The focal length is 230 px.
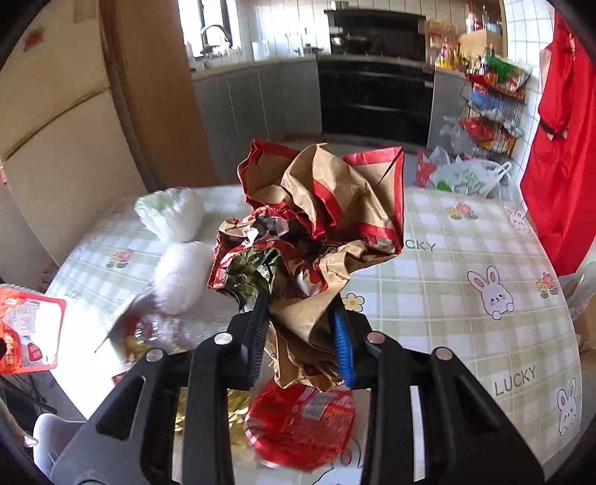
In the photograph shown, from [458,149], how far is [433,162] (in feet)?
0.73

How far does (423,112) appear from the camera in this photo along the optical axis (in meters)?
1.38

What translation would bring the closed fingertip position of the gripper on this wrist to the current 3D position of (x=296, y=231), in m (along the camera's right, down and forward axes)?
(-0.002, -0.041, 0.005)

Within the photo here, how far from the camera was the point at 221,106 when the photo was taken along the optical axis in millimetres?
1071

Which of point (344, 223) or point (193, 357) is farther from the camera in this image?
point (344, 223)

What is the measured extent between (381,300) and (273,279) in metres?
0.20

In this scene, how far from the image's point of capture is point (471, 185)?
80.4cm

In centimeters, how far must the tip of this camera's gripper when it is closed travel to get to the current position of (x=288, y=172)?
8.0

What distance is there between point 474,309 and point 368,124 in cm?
179.1

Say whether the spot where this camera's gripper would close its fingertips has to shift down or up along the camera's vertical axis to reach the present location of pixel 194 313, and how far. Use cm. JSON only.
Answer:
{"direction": "down", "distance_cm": 4.9}

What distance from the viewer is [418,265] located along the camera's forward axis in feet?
1.01

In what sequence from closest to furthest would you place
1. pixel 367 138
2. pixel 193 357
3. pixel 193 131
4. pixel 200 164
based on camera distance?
pixel 193 357
pixel 193 131
pixel 200 164
pixel 367 138

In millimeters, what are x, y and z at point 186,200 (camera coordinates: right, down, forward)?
(-189, -65, 351)

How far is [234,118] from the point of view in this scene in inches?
47.89

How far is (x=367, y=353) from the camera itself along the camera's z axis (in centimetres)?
7.2

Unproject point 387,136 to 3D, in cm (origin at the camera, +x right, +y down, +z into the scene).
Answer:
(73.7, -85.1, 166.3)

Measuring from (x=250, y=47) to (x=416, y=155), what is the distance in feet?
6.60

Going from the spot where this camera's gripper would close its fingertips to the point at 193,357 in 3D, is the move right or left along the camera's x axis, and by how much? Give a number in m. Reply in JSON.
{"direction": "left", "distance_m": 0.036}

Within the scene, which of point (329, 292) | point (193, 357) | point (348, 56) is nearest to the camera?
point (193, 357)

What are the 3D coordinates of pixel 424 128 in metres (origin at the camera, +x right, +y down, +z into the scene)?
(1.003, -0.881, 1.473)

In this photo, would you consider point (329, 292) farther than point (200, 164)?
No

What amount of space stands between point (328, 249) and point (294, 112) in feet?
6.53

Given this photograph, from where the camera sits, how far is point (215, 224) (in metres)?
0.42

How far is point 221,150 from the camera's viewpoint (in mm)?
1193

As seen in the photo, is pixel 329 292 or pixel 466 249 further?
pixel 466 249

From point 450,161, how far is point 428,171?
211mm

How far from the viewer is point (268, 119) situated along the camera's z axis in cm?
157.9
